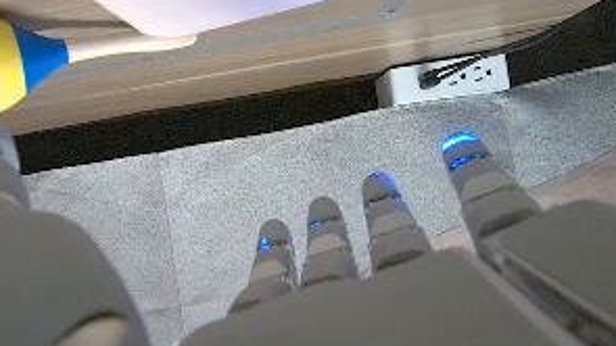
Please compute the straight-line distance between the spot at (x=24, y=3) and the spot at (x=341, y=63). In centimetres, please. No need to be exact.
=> 37 cm
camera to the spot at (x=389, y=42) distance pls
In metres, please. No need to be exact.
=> 0.51 m
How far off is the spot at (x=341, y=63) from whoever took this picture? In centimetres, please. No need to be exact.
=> 56 cm
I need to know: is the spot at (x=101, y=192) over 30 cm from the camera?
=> yes
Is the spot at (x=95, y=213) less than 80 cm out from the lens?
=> yes
